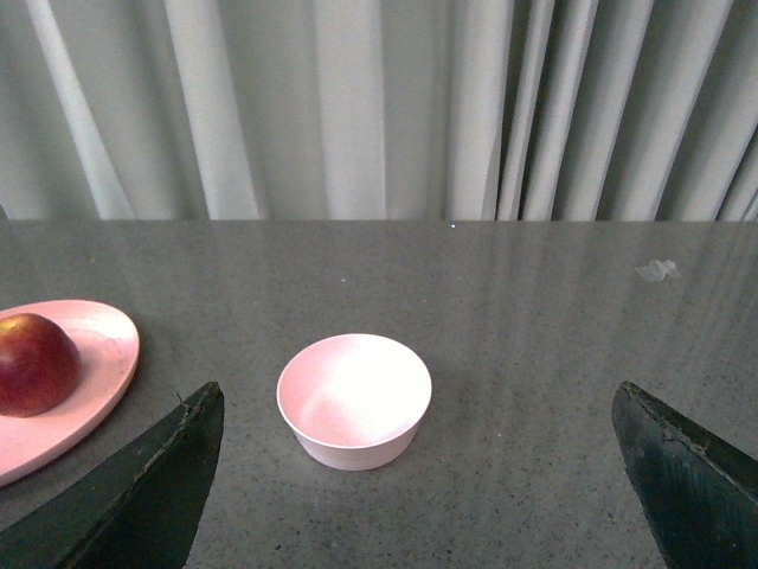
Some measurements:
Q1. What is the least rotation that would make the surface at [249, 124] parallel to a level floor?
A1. 88°

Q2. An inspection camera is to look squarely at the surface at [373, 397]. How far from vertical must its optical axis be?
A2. 6°

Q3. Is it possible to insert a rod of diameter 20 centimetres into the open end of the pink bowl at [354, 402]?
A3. Nope

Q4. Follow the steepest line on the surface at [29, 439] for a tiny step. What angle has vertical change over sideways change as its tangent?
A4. 1°

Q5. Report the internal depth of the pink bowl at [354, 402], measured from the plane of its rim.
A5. 4 centimetres

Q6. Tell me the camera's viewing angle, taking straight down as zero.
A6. 58°

